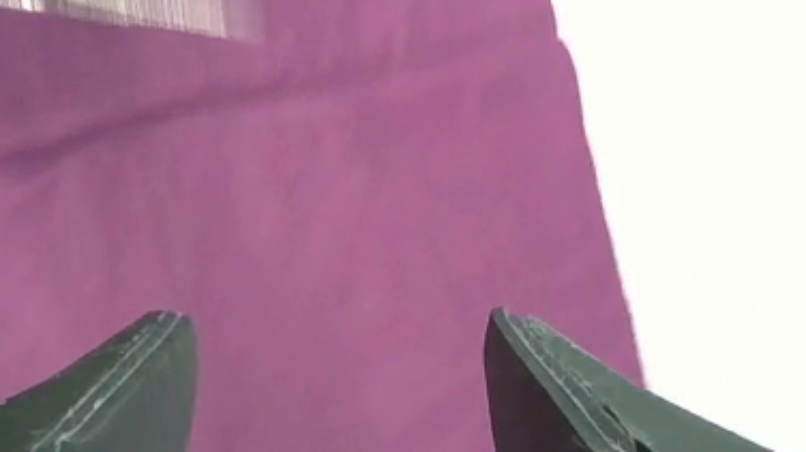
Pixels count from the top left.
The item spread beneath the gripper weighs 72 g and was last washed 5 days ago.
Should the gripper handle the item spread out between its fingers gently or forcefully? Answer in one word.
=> Gently
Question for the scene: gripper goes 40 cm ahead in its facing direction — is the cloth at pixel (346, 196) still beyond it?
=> no
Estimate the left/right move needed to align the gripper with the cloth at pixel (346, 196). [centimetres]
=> 0.6 right
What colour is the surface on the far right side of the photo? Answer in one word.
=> White
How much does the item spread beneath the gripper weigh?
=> 72 g
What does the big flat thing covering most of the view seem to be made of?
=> It seems to be made of soft woven fabric.
